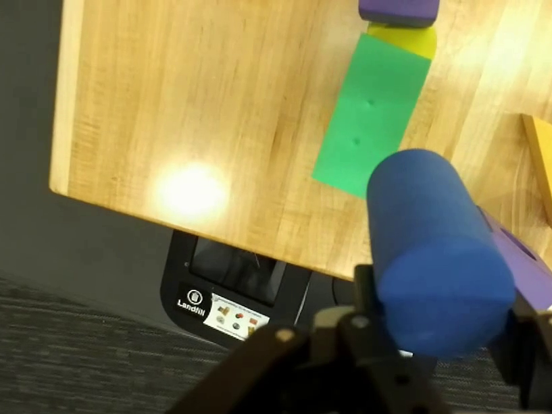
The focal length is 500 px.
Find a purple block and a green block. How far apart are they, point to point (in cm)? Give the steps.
Purple block: at (539, 288), depth ≈ 37.6 cm
Green block: at (383, 83), depth ≈ 24.0 cm
Gap in the image plane ≈ 17.1 cm
Depth gap = 37.6 - 24.0 = 13.6 cm
Distance = √(gap in the image plane² + depth gap²) = √(17.1² + 13.6²) = 21.8 cm
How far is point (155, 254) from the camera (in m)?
1.608
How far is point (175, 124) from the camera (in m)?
0.455
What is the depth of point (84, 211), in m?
1.599
